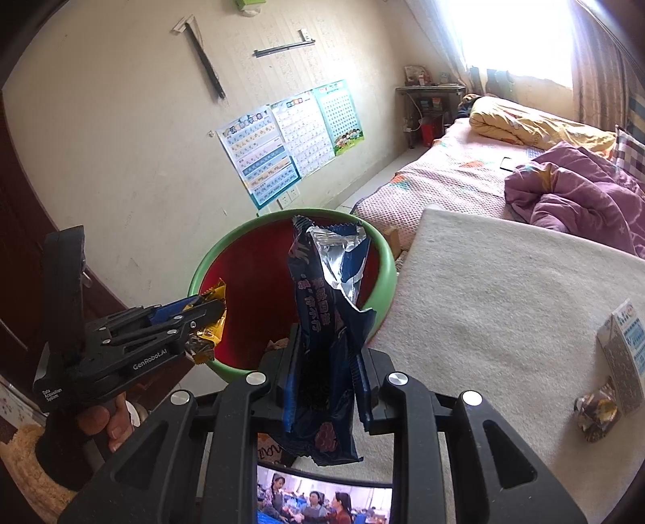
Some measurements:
[request] What depth does the camera see the white blanket at (x=504, y=306) at?
[reply] Its depth is about 19.8 centimetres.
[request] What depth does the camera see the dark blue Oreo wrapper at (x=327, y=322) at?
[reply] Its depth is about 9.8 centimetres.
[request] What depth does the camera see the surface at (x=175, y=245) at?
[reply] Its depth is about 117.8 centimetres.
[request] What depth does the camera see the surface at (x=313, y=137) at?
[reply] Its depth is about 155.9 centimetres.
[request] What depth does the camera see the surface at (x=335, y=475) at?
[reply] Its depth is about 15.0 centimetres.
[request] What depth does the camera see the surface at (x=246, y=260) at?
[reply] Its depth is about 34.5 centimetres.
[request] If I drew a straight line from the white blanket at (x=504, y=306) to the surface at (x=343, y=101), how long would it be?
[reply] They're about 196.1 centimetres apart.
[request] Estimate depth: the surface at (x=503, y=257).
[reply] I'd estimate 23.4 centimetres.
